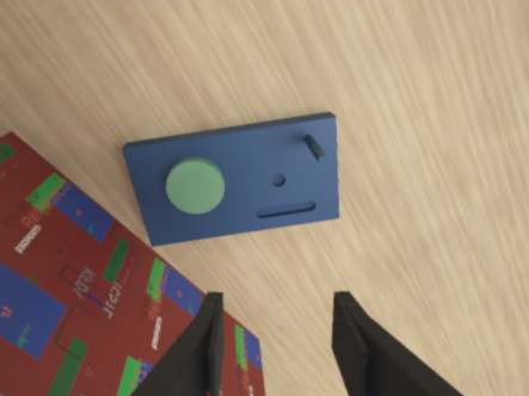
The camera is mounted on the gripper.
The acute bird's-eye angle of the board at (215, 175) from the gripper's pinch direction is 8 deg.
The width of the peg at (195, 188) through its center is 3.1 centimeters.
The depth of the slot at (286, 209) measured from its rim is 0.4 centimeters.
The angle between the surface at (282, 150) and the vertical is 90 deg.
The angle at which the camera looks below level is 64 deg.
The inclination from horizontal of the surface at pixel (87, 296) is 90 deg.
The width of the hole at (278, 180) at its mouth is 0.8 centimeters.
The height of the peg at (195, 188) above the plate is 0.6 centimeters.
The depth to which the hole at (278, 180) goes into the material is 0.4 centimeters.
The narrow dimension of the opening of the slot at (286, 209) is 0.7 centimeters.
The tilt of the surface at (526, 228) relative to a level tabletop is 0 deg.
